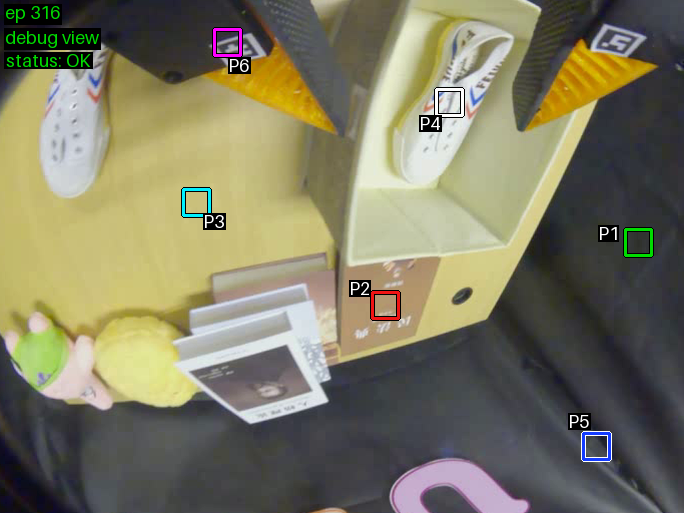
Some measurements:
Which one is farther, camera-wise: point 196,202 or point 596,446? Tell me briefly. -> Probably point 596,446.
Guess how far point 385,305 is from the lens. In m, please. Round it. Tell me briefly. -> Maybe 0.56 m.
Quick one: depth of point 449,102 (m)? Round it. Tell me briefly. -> The depth is 0.30 m.
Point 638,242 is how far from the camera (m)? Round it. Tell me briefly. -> Roughly 0.56 m from the viewpoint.
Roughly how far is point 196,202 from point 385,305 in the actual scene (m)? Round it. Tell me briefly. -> 0.36 m or so.
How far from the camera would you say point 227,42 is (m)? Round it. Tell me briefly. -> Estimated at 0.07 m.
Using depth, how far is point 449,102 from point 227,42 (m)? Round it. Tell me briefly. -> Straight line: 0.30 m.
